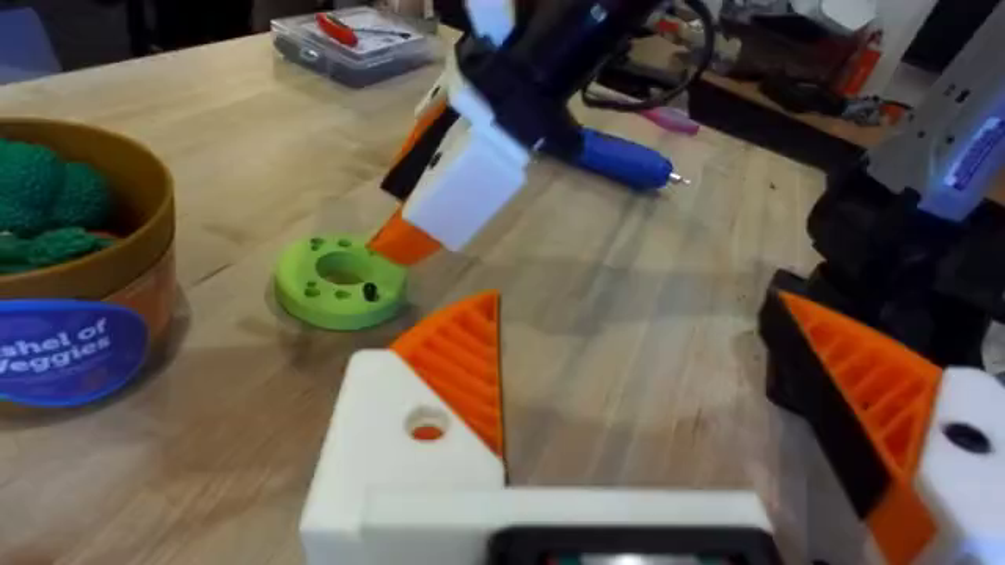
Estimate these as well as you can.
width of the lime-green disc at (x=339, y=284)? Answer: My estimate is 8.5 cm.
